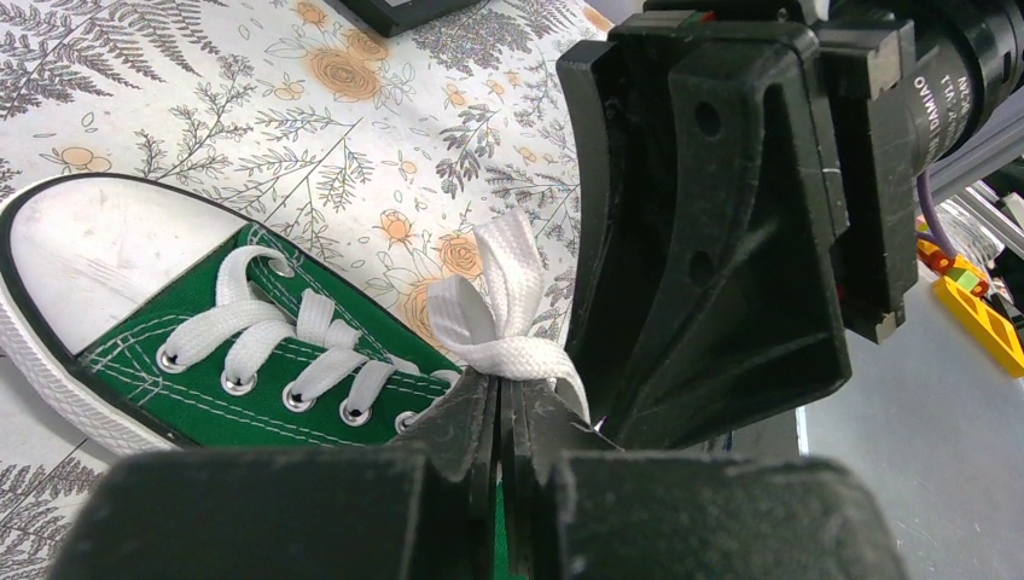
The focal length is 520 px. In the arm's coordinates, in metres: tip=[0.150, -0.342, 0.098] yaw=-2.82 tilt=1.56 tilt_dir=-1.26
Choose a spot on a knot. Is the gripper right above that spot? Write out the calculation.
Knot: pixel (481, 332)
Spot straight below the gripper: (507, 360)
Offset right in the picture ≈ -0.019 m
Offset up in the picture ≈ -0.009 m, after correcting for the viewing angle (in raw pixels, the point is above the landing spot)
Picture right, in the arm's axes = (cos(yaw), sin(yaw)) = (cos(-2.82), sin(-2.82)) = (-0.949, -0.316)
Picture up, in the arm's axes = (-sin(yaw), cos(yaw)) = (0.316, -0.949)
Move = offset right × picture right + offset up × picture up = -0.019 × (-0.949, -0.316) + (-0.009) × (0.316, -0.949) = (0.015, 0.015) m
Target = tip + move = (0.150, -0.342) + (0.015, 0.015) = (0.165, -0.327) m
Distance to move = √(0.015² + 0.015²) = 0.021 m
Lined up (within 0.02 m)? 0.021 ≥ 0.02, so no
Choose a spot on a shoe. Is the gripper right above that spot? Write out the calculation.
Shoe: pixel (190, 338)
Spot straight below the gripper: (507, 360)
Offset right in the picture ≈ -0.083 m
Offset up in the picture ≈ 0.003 m
Picture right, in the arm's axes = (cos(yaw), sin(yaw)) = (cos(-2.82), sin(-2.82)) = (-0.949, -0.316)
Picture up, in the arm's axes = (-sin(yaw), cos(yaw)) = (0.316, -0.949)
Move = offset right × picture right + offset up × picture up = -0.083 × (-0.949, -0.316) + 0.003 × (0.316, -0.949) = (0.080, 0.023) m
Target = tip + move = (0.150, -0.342) + (0.080, 0.023) = (0.230, -0.319) m
Distance to move = √(0.080² + 0.023²) = 0.083 m
Lined up (within 0.02 m)? 0.083 ≥ 0.02, so no
